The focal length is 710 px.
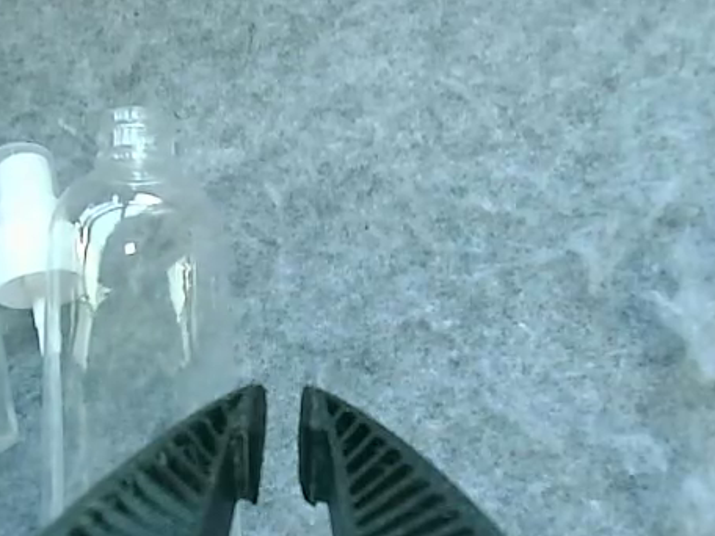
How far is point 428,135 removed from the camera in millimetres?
191

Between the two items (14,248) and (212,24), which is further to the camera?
(212,24)

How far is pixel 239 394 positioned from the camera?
12.2 centimetres

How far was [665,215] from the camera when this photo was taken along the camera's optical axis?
17.8 centimetres

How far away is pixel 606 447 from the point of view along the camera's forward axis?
6.49 inches

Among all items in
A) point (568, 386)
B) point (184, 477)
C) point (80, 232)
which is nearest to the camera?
point (184, 477)

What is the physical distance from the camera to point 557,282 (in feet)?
0.575

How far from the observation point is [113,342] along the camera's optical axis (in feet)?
0.600

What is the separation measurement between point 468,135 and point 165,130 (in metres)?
0.084

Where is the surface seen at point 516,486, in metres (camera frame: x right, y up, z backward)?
(0.036, -0.050, -0.165)

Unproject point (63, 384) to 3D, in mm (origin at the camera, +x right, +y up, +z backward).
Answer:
(-77, -30, -181)

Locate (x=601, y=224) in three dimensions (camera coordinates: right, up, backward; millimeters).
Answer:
(60, 11, -179)

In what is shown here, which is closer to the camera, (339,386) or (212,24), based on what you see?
(339,386)

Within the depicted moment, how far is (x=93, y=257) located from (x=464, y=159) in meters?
0.103

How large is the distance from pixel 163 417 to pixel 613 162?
13.1 cm

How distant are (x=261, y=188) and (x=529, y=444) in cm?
9.4

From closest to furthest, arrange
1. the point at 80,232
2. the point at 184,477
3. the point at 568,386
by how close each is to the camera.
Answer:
the point at 184,477
the point at 568,386
the point at 80,232

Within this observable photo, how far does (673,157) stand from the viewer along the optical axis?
18.2cm

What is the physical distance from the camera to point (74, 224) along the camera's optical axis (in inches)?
7.50

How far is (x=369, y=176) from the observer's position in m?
0.189

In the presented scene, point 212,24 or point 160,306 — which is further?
point 212,24

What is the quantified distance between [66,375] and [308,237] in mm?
73
